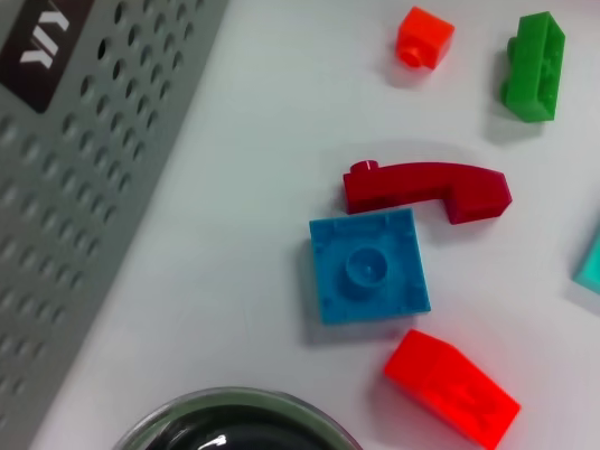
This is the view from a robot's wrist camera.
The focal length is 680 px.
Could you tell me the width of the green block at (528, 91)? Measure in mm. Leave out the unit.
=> 16
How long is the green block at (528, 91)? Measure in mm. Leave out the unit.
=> 35
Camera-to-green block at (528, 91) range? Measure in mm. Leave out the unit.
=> 217
